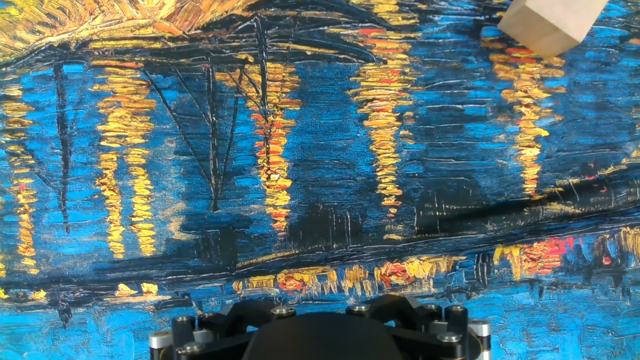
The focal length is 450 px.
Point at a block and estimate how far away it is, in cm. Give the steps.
Position in the image: (550, 24)
Endpoints: (500, 29), (589, 29)
Size in the image = 589 - 500 = 89 px
Physical size ≈ 8.0 cm
Distance = focal length · physical size / size in the image = 450 · 8.0 / 89 = 40.4 cm
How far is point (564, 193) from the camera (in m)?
0.444
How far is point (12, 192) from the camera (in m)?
0.441
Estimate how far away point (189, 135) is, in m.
0.442
